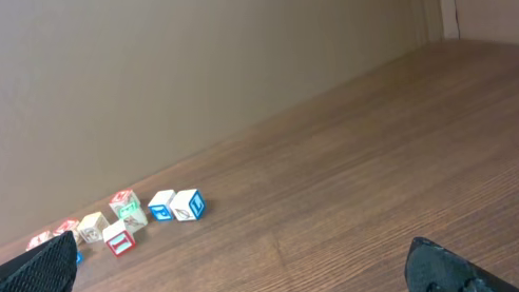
**is a 3 in opening between the fingers too small for the red-faced cube near (x=119, y=239)? (Y/N)**
N

**Which way sideways should the blue-edged cube near (x=158, y=206) move so that it sits halfway across the photo horizontally?**
right

